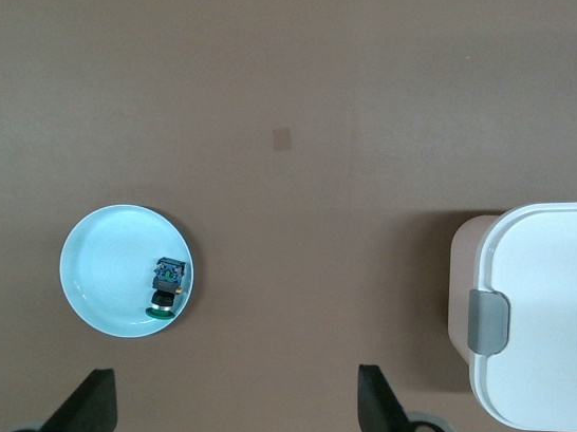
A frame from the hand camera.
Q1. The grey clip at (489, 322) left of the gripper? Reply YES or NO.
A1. NO

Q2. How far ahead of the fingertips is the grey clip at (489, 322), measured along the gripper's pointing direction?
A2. 0.238 metres

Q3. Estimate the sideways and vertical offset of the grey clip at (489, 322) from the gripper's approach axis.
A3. 0.234 metres to the right / 0.063 metres down

